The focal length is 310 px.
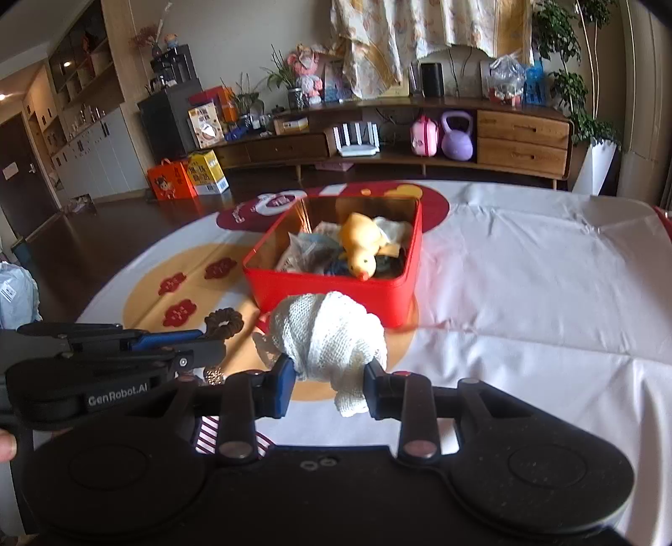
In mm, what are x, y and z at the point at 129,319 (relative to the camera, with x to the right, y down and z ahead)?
(-306, 50, 407)

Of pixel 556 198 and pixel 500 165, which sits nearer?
pixel 556 198

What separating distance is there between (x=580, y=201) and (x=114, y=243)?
2.60 meters

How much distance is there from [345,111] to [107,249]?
1.92 metres

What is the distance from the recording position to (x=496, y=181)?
1.49m

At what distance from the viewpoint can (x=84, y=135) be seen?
241.2 cm

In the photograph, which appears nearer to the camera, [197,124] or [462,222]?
[462,222]

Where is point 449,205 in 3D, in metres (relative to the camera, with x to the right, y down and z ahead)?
(0.200, -0.136, 0.485)

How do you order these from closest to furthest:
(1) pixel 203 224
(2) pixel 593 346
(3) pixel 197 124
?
(2) pixel 593 346 → (1) pixel 203 224 → (3) pixel 197 124

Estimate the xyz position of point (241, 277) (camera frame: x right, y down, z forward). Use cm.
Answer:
(-12.4, -1.2, 43.2)

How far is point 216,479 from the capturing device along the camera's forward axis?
4.7 centimetres

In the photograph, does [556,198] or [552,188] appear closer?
[556,198]

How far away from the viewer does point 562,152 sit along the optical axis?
3.704ft

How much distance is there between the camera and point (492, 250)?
38.2cm

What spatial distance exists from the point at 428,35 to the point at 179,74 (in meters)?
1.88

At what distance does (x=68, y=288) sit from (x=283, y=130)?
1.83 metres

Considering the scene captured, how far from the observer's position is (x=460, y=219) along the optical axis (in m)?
0.45

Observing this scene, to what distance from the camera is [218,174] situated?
6.654ft

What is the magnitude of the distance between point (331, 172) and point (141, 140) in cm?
187.2

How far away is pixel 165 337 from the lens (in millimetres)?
195

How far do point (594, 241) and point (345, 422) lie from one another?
0.45 m

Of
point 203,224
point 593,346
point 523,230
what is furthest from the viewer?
point 203,224

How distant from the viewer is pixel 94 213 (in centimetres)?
283.8
